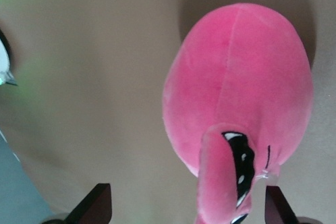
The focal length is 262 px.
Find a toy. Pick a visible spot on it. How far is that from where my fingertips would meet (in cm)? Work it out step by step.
Where the fingertips would meet: pixel (188, 201), depth: about 16.4 cm
Toy: pixel (237, 94), depth: about 18.9 cm
Ahead = object depth - fingertip depth = 18.9 - 16.4 = 2.5 cm
Right of the fingertips: about 3.3 cm
Down from the fingertips: about -6.8 cm
Distance = sqrt(ahead^2 + right^2 + down^2) = sqrt(2.5^2 + 3.3^2 + (-6.8)^2) = 8.0 cm
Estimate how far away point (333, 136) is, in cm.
31.2
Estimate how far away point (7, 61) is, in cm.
48.2
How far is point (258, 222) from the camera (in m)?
0.477
